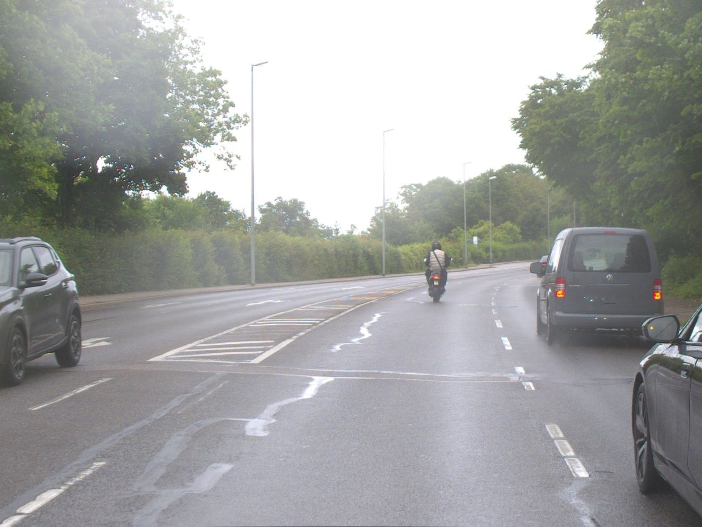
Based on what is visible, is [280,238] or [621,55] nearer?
[621,55]

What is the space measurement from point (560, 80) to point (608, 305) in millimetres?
51225

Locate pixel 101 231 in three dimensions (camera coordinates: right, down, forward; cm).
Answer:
(-820, -105, 4923)

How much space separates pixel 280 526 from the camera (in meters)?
8.28

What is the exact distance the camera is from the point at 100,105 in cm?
4601

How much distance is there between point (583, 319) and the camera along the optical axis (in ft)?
72.6

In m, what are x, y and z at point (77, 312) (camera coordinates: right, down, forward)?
(-2.90, 0.51, 15.88)

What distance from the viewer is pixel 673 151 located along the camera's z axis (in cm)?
3829

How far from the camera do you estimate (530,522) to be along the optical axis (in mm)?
8426

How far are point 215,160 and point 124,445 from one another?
46.3 metres

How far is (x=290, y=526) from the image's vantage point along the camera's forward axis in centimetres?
832

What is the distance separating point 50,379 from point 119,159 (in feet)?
123

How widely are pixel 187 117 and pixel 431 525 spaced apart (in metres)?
45.8

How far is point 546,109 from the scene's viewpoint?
72287 mm

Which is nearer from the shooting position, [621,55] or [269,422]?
[269,422]

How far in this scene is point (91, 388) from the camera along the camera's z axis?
1550cm

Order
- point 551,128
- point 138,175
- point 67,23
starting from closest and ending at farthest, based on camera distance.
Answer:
1. point 67,23
2. point 138,175
3. point 551,128

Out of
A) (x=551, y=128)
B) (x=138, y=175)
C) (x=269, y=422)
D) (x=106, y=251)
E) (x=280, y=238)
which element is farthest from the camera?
(x=280, y=238)

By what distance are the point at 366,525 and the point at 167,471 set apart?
2169mm

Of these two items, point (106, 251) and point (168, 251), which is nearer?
point (106, 251)

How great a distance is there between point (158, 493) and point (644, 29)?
3148 cm

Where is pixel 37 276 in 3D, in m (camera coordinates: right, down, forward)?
(-3.31, 0.13, 15.80)

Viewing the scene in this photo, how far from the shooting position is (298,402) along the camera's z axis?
14.6 m
